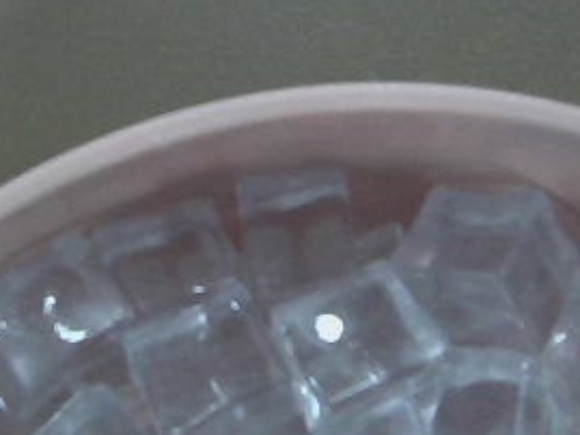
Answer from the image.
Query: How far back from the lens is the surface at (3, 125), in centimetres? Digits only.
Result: 22.3
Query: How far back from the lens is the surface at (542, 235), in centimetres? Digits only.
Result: 17.5
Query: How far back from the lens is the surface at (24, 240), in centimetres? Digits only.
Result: 17.0
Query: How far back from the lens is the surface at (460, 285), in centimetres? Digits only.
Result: 17.7
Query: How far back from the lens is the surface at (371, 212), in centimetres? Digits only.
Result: 18.2
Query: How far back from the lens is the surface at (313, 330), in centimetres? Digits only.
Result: 17.3
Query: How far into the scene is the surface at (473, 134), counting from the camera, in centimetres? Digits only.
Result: 17.3
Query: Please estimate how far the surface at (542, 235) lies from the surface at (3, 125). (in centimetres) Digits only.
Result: 12.1
